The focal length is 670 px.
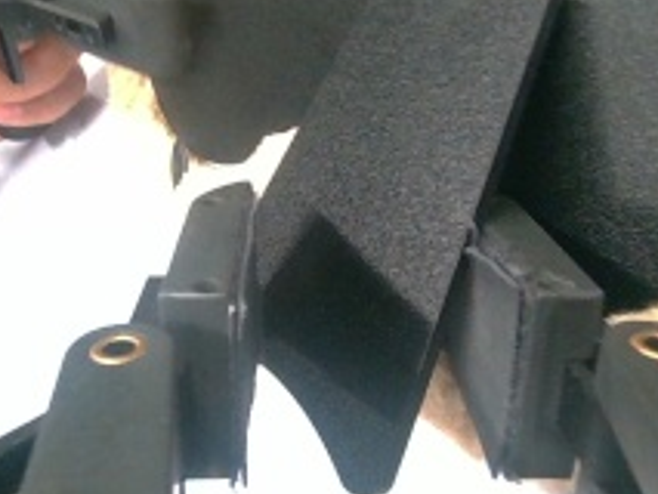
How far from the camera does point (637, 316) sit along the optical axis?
0.096 m

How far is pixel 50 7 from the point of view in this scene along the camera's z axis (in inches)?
6.63

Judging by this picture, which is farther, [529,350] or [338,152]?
[338,152]

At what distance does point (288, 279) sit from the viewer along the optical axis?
10.9cm

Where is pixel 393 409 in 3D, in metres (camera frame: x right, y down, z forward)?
(0.008, 0.021, 0.091)

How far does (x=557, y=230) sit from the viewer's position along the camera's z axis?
0.105m

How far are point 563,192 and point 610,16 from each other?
0.116 feet

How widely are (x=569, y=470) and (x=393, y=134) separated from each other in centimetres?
5.4

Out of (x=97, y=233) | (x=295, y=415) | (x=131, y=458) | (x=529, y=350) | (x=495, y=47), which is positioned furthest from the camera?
(x=97, y=233)

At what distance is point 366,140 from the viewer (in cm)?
11.1

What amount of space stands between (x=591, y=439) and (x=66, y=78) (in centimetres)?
24.2

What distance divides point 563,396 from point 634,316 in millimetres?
25

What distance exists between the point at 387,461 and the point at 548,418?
2.2 cm

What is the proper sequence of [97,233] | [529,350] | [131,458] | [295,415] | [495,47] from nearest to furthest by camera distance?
[131,458], [529,350], [495,47], [295,415], [97,233]

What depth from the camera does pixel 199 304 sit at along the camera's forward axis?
2.86 inches

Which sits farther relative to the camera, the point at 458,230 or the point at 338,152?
the point at 338,152

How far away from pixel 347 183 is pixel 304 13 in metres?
0.075

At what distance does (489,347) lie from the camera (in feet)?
0.278

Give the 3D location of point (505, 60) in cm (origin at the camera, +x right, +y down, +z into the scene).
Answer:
(2.6, -2.8, 9.9)

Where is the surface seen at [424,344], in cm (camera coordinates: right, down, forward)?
(1.2, 1.3, 9.0)

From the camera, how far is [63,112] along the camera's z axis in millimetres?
270

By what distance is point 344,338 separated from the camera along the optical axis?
97mm

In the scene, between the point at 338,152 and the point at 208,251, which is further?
the point at 338,152
